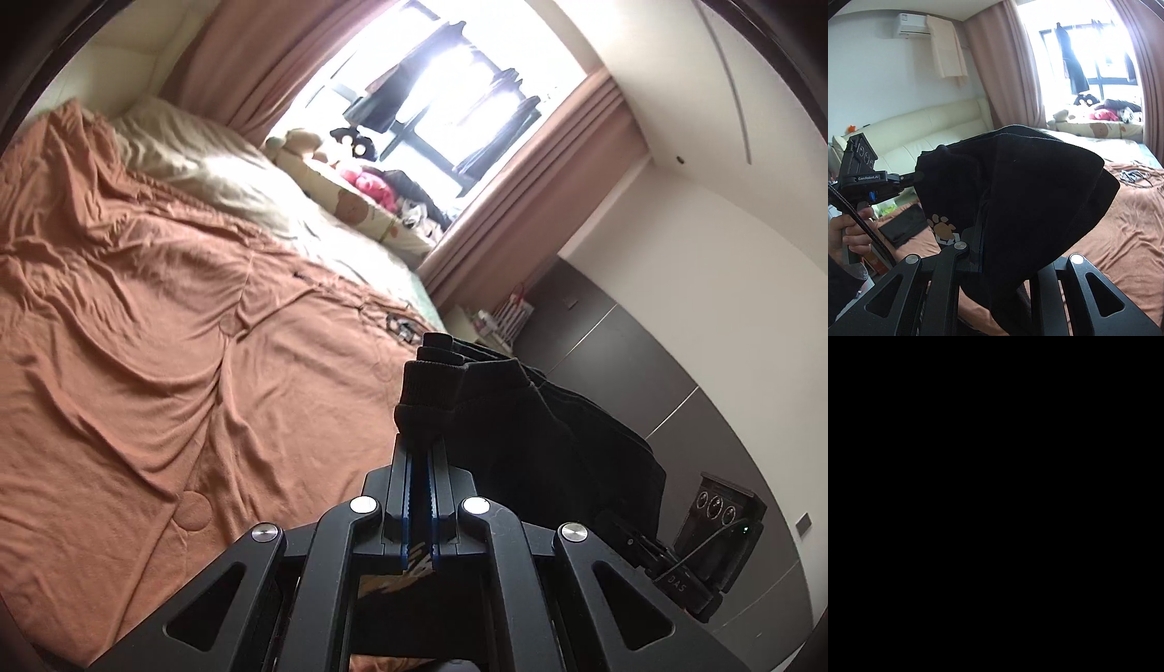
Of the black garment seen at (x=518, y=424) and the orange-brown blanket seen at (x=156, y=352), the more distant from the viewpoint is the orange-brown blanket.
Along the camera's viewing axis, the spot at pixel (x=541, y=161) is 1.42 m out.
Measured in 3D, the distance from the black garment seen at (x=518, y=424) to the spot at pixel (x=372, y=100) is 1.93 m.
Comparing how far the spot at pixel (x=524, y=253) and the spot at pixel (x=372, y=100) are from the camera, the farther is the spot at pixel (x=524, y=253).
The z-distance from the camera to the spot at pixel (x=316, y=103) is 1.35 m.
